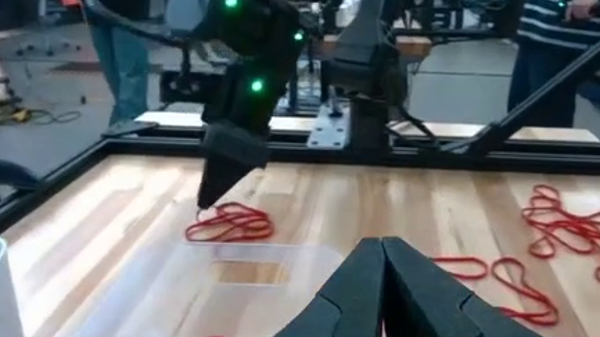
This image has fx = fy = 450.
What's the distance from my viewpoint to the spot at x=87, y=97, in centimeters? Approx. 402.5 cm.
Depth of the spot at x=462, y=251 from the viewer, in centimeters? Approx. 41.8 cm.
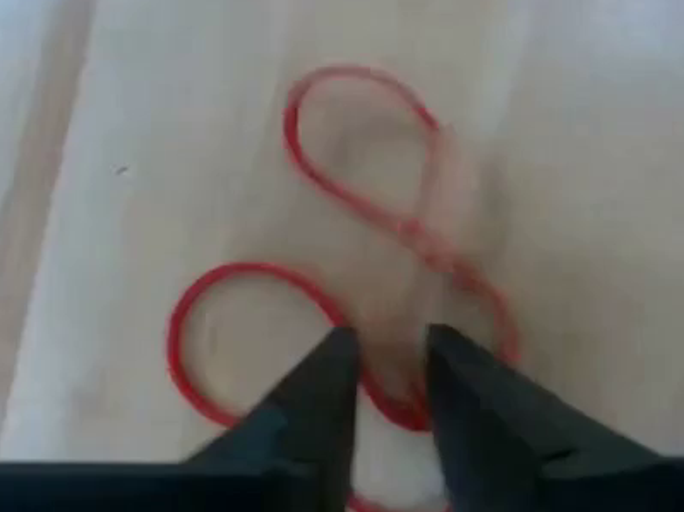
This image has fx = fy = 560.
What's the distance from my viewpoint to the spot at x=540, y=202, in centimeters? Approx. 10.1 cm.
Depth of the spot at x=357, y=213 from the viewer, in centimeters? Approx. 10.8 cm.
